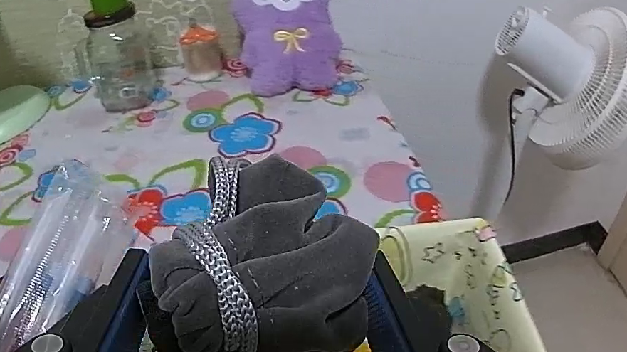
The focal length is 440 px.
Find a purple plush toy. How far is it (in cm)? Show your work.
Position in the image: (280, 6)
Edge pixels: (242, 29), (329, 13)
Size in pixels = sqrt((329 - 242)^2 + (29 - 13)^2) = 88 px
True size: about 12.0 cm
Distance from the camera = focal length * true size / size in pixels = 440 * 12.0 / 88 = 60.0 cm
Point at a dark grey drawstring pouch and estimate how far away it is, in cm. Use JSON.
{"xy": [264, 285], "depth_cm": 9.3}
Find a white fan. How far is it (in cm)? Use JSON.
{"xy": [592, 74], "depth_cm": 52.1}
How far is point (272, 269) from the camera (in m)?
0.095
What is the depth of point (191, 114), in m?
0.564
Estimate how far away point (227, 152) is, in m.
0.486
